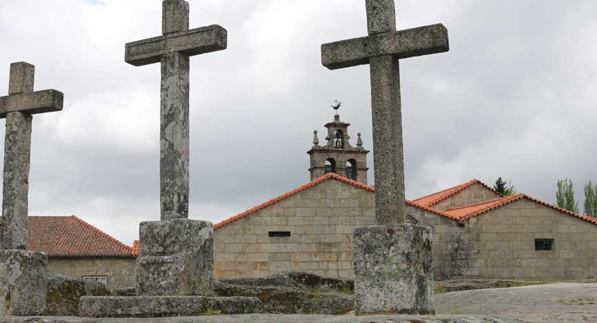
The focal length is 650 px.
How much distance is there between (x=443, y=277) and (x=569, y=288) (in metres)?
9.21

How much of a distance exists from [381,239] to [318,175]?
88.3ft

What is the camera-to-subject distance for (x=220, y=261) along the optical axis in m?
19.0

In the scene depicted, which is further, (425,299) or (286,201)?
(286,201)

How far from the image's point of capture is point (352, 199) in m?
19.9

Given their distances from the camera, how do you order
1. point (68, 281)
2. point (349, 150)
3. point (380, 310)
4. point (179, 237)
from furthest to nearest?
point (349, 150)
point (68, 281)
point (179, 237)
point (380, 310)

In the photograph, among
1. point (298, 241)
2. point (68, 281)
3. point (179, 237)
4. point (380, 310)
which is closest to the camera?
point (380, 310)

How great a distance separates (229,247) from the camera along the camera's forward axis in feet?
62.8

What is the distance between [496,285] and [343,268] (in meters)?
4.68

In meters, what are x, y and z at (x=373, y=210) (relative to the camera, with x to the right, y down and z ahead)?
(2.31, 1.52, 20.04)

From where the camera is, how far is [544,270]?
2147cm

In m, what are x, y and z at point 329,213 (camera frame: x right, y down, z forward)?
(0.93, 1.58, 19.67)

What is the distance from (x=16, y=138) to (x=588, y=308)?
335 inches

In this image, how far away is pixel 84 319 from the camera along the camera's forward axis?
439 centimetres

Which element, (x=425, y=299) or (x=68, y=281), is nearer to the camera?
(x=425, y=299)

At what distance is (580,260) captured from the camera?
71.7ft

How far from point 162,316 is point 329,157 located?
26976 mm

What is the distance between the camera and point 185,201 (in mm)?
7816

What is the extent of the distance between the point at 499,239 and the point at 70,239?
65.9 feet

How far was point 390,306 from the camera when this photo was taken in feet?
20.2

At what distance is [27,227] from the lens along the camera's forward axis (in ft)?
29.4

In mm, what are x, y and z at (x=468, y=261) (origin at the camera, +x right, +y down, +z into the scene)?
(5530, 3278, 21223)

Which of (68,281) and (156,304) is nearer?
(156,304)
